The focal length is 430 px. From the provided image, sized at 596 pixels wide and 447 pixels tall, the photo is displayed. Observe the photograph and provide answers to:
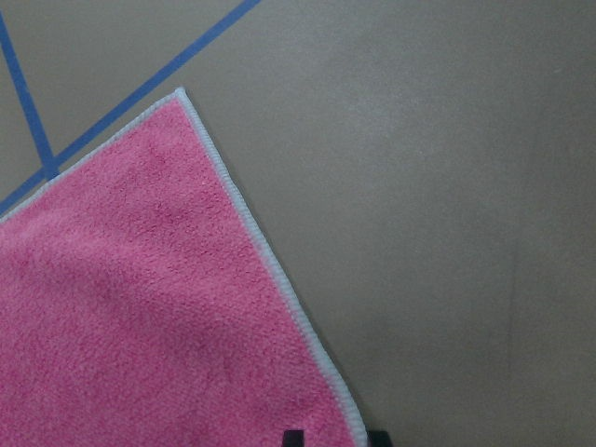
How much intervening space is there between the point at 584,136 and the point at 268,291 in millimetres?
148

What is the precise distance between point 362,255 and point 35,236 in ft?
0.645

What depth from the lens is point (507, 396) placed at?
15.4cm

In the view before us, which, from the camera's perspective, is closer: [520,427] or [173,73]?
[520,427]

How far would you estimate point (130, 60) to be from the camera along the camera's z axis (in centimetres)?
29.3

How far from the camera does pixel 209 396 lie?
0.621ft

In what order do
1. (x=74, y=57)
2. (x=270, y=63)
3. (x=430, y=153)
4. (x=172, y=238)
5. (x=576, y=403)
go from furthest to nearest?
(x=74, y=57) → (x=270, y=63) → (x=172, y=238) → (x=430, y=153) → (x=576, y=403)

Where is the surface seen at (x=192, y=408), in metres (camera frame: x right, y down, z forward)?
(-0.047, 0.082, 0.189)

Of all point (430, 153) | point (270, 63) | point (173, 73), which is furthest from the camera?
point (173, 73)

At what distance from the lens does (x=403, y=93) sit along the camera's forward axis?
0.689ft

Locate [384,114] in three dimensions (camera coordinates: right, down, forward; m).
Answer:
(0.042, -0.053, 0.210)

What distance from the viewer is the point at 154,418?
0.636ft

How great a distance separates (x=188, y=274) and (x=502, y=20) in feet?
0.640

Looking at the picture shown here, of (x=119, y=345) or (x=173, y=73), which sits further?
(x=173, y=73)

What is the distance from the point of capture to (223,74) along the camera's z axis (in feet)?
0.842

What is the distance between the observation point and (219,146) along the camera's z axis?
0.239 metres

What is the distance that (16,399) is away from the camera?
224mm

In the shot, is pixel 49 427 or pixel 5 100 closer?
pixel 49 427

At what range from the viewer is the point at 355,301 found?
0.603ft

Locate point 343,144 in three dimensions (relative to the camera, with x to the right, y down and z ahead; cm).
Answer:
(2.2, -3.8, 21.2)

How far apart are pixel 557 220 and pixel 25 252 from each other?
0.910 ft

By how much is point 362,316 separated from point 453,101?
0.107 m

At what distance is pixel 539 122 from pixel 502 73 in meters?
0.030
